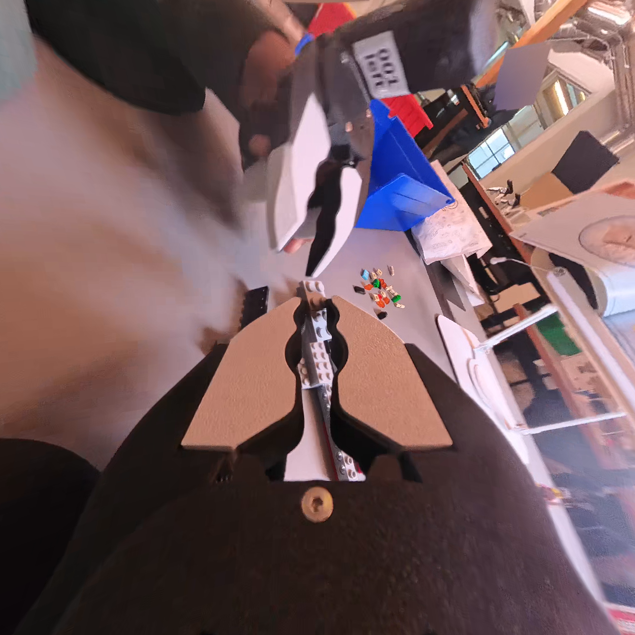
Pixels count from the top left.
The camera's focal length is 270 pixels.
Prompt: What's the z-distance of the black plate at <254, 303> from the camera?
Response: 19.1 cm.

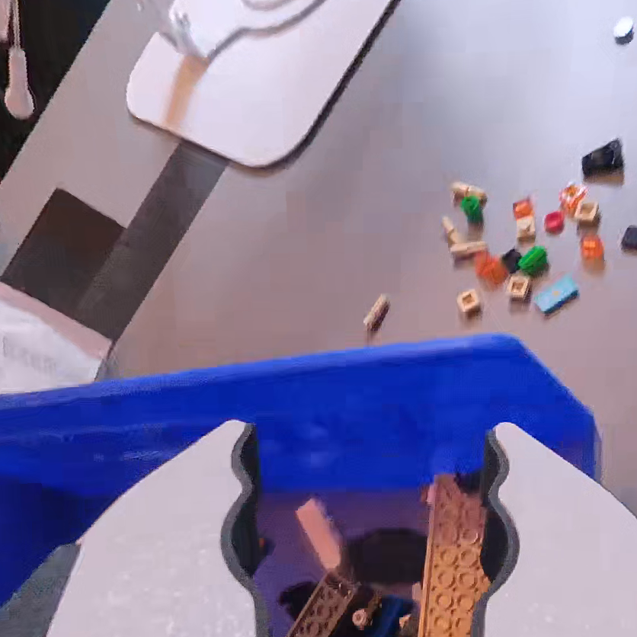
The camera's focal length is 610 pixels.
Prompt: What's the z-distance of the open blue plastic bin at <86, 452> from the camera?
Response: 26.6 cm.

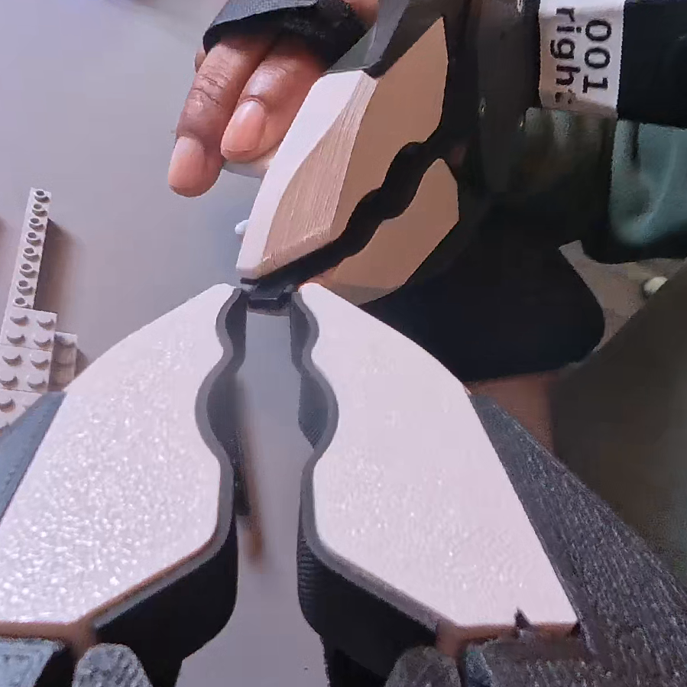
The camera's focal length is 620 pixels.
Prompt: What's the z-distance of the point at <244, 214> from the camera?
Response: 30.1 cm.

